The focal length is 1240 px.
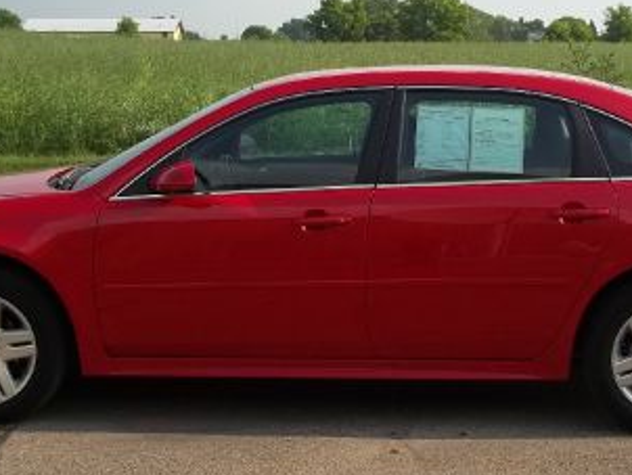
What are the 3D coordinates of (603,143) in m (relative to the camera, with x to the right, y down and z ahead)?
(1.21, -0.40, 5.19)

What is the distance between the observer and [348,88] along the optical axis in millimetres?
5381

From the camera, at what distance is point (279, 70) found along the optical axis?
2779cm

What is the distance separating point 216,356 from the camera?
5327mm

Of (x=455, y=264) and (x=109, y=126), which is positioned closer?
(x=455, y=264)

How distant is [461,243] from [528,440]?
34.1 inches

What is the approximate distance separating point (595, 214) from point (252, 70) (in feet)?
68.5

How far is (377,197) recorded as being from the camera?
517 cm

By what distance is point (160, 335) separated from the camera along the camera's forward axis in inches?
209

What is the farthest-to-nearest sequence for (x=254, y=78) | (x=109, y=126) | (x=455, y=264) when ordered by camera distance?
(x=254, y=78), (x=109, y=126), (x=455, y=264)

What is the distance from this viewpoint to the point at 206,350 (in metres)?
5.31

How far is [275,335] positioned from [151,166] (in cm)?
89

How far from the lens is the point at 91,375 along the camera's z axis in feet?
17.7

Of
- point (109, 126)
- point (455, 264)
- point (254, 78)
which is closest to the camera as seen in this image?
point (455, 264)

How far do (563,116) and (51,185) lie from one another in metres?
2.31

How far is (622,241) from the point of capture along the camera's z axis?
198 inches

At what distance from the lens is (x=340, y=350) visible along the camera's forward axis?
5.25 meters

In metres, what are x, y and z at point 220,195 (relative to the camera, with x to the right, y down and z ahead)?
(-0.40, -0.18, 5.25)

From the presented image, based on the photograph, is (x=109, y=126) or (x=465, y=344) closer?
(x=465, y=344)

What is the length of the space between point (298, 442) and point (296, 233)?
86cm

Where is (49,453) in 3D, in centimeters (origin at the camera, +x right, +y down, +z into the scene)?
(-107, 86, 503)

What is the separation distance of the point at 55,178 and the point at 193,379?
3.85ft
